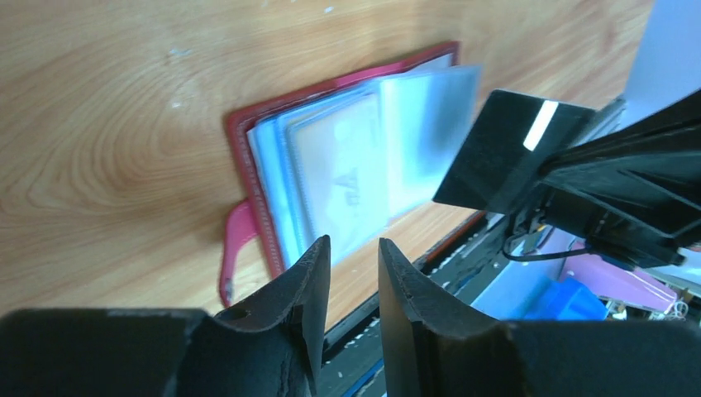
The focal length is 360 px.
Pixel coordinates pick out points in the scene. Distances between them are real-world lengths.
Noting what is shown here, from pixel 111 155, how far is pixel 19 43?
0.125 feet

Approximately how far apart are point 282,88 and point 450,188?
115mm

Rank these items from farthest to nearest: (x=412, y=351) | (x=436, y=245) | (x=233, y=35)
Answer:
(x=436, y=245), (x=233, y=35), (x=412, y=351)

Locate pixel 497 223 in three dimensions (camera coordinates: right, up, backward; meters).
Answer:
(0.163, -0.025, -0.414)

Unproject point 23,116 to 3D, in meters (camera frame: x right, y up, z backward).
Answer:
(-0.098, 0.025, -0.104)

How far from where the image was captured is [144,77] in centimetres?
12.1

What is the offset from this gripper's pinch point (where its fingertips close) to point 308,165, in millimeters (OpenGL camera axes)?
(-22, 35, -23)

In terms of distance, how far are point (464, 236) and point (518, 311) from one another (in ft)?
1.316

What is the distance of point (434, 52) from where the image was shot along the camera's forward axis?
216mm

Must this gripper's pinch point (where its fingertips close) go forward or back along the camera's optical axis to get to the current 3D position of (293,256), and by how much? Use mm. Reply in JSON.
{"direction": "forward", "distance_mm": 42}

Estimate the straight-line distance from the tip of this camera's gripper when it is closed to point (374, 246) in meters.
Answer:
0.108

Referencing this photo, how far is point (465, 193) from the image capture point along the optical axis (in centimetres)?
21.7

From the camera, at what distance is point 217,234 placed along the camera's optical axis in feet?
0.539

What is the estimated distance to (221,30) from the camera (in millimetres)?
132

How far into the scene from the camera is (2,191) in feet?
0.352

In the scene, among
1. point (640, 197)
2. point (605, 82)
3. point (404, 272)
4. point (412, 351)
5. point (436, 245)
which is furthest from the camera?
point (605, 82)

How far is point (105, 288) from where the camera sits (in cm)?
13.9

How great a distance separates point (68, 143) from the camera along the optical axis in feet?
0.372

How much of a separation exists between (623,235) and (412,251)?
27.4cm

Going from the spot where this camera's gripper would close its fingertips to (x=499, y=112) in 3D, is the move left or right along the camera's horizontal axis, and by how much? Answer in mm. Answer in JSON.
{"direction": "right", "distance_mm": 71}

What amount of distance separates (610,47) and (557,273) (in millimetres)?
500

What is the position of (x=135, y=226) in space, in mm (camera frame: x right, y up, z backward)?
(-86, -9, -138)

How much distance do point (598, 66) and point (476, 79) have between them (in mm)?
298

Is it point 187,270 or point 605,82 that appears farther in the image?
point 605,82

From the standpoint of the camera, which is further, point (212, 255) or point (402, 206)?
point (402, 206)

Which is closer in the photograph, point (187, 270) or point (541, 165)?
point (187, 270)

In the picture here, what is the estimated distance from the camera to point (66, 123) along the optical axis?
111 mm
